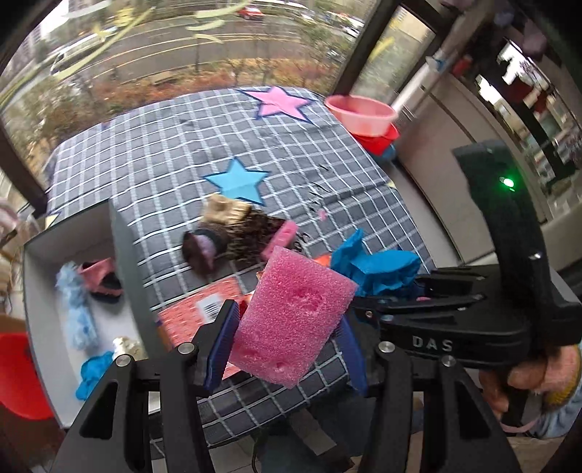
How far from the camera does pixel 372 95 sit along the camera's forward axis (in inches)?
47.96

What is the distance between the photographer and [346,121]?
92.5cm

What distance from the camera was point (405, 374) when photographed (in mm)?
59

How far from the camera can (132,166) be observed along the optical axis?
1.181 feet

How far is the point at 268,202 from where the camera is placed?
40.8cm

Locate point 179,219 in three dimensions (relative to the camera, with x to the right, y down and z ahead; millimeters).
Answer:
(-182, -50, 352)

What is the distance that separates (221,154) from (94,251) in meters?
0.314

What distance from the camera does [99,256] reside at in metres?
0.282

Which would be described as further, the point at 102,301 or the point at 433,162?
the point at 433,162

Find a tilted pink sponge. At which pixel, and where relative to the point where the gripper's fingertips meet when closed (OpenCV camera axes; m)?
(295,313), offset (0.005, -0.004, -0.030)

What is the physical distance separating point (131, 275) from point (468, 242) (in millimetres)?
1709

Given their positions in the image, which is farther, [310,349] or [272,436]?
[272,436]

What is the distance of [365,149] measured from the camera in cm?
122.2

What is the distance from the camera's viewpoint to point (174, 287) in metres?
0.307

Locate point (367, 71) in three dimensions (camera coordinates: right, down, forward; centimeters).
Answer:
(51.3, -110.8, 100.1)

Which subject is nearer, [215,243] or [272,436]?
[215,243]

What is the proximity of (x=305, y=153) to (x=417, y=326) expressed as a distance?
473 mm

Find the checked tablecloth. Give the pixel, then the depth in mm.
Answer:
(175, 146), 405 mm

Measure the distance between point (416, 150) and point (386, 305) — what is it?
5.194 feet
